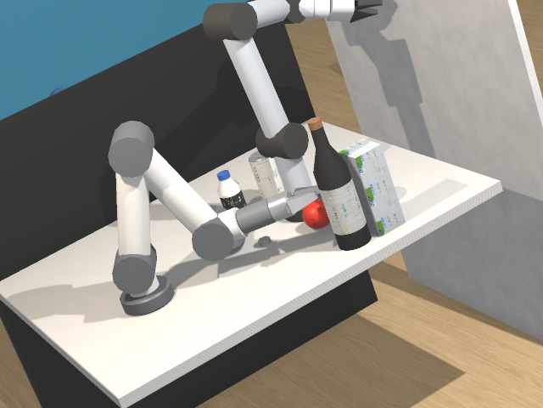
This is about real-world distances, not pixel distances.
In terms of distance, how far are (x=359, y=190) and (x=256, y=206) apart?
0.228 metres

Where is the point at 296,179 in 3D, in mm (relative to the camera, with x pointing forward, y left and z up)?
(3361, -58, 56)

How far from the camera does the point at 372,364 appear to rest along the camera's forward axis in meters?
3.902

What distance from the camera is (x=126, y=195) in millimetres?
3121

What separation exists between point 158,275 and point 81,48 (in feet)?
11.399

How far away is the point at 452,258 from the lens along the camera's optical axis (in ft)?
12.998

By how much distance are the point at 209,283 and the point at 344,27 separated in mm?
963

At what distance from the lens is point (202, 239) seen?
3188 millimetres

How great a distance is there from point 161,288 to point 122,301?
93 millimetres

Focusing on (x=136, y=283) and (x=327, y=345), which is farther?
(x=327, y=345)

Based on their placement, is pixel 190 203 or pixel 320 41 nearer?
pixel 190 203

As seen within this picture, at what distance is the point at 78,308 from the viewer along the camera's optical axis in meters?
3.359

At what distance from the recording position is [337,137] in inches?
149.23

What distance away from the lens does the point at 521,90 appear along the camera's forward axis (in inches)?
128.17

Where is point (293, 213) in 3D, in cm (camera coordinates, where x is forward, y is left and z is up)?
(313.0, -4.7, -2.1)

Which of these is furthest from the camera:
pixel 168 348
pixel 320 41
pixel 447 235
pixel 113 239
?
pixel 320 41

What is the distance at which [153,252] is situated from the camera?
3.246 metres
